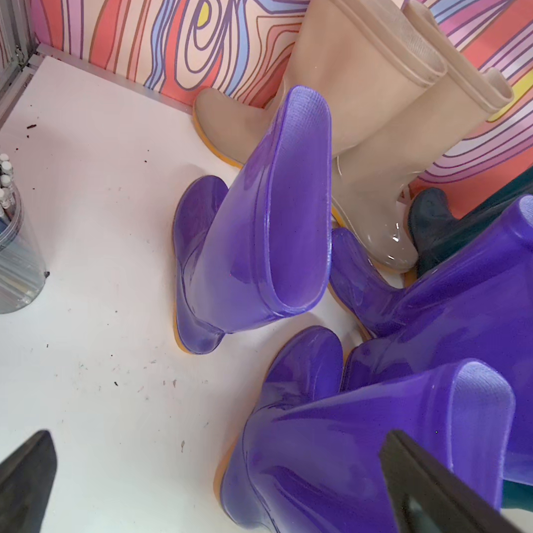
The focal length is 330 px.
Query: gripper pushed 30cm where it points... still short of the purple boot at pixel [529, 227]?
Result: no
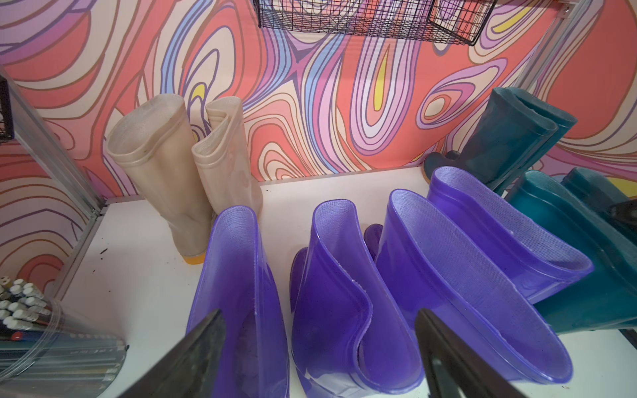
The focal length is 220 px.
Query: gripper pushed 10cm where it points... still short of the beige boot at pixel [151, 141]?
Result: yes
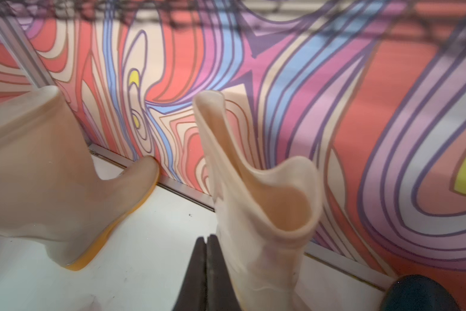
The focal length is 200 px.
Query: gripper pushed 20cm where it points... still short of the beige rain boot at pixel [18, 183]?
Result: no
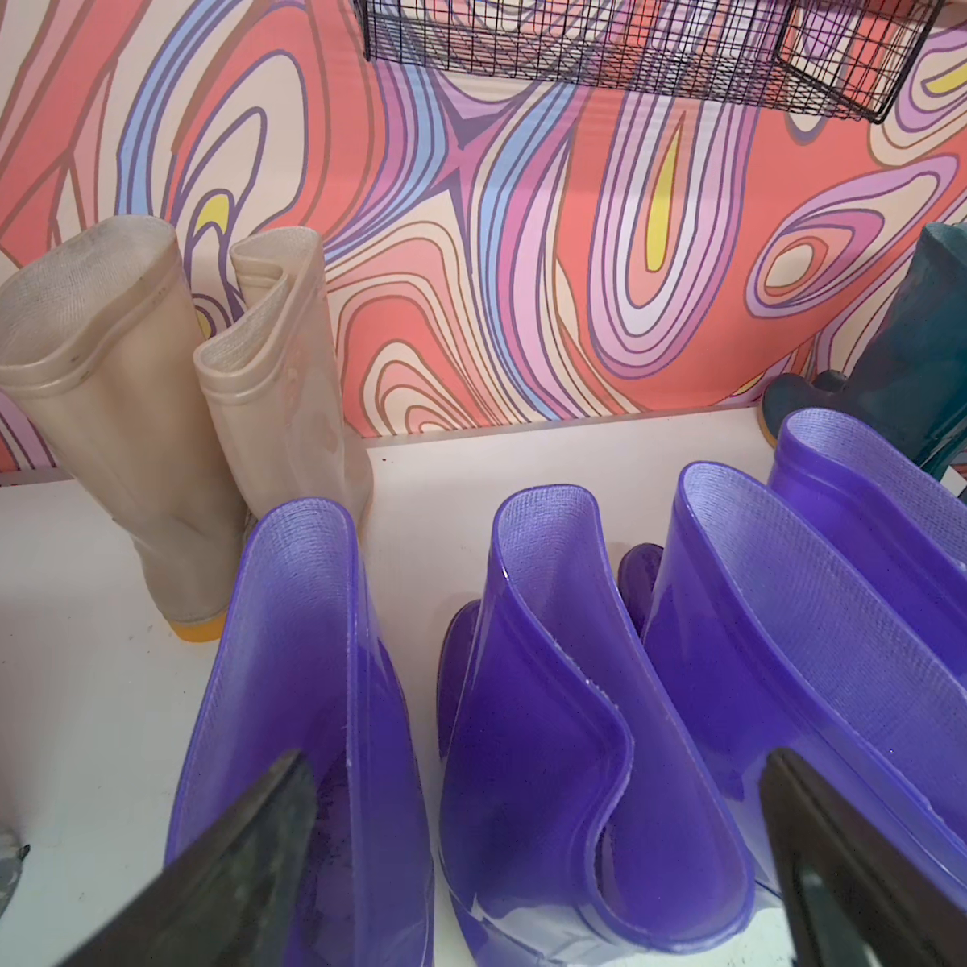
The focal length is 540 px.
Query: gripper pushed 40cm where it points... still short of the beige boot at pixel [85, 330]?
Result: no
